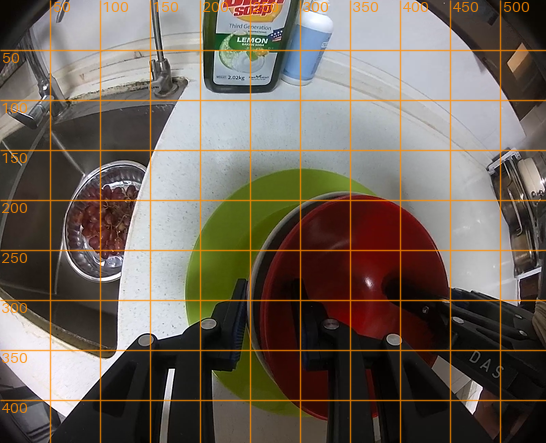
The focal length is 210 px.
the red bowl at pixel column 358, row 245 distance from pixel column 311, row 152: 0.142 metres
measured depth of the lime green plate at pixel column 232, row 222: 0.161 metres
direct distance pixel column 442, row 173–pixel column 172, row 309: 0.477 metres
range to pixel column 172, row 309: 0.153 metres
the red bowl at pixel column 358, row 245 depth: 0.136 metres
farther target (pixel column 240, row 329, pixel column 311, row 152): pixel column 311, row 152
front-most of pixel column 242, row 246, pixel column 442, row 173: pixel column 242, row 246
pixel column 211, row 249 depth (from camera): 0.150 metres
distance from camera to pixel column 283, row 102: 0.258 metres
